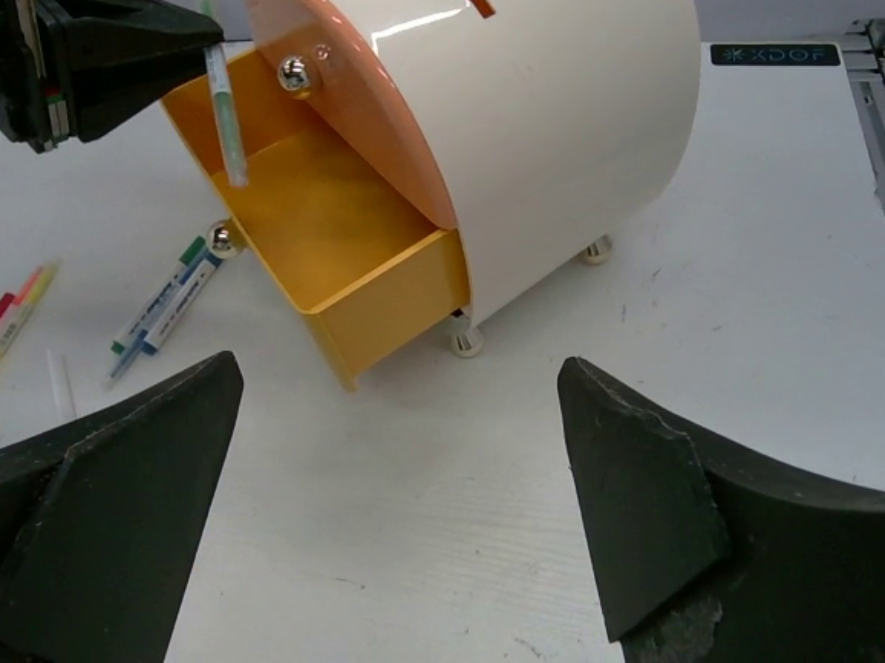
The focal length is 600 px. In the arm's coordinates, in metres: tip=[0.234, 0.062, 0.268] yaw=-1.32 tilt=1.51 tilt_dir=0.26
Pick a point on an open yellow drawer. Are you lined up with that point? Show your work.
Open yellow drawer: at (385, 303)
Where the gripper would land if it went straight down: (482, 580)
Offset right in the image ≈ -0.030 m
Offset up in the image ≈ 0.096 m
Image right, in the arm's axes = (cos(yaw), sin(yaw)) = (cos(-1.32), sin(-1.32)) = (0.248, -0.969)
Image up, in the arm's axes = (-sin(yaw), cos(yaw)) = (0.969, 0.248)
Move = offset right * image right + offset up * image up = -0.030 * (0.248, -0.969) + 0.096 * (0.969, 0.248) = (0.086, 0.053) m
Goal = tip + move = (0.234, 0.062) + (0.086, 0.053) = (0.320, 0.115) m
Length of the move = sqrt(0.086^2 + 0.053^2) = 0.101 m
Lined up (within 0.02 m)? 0.101 >= 0.02, so no
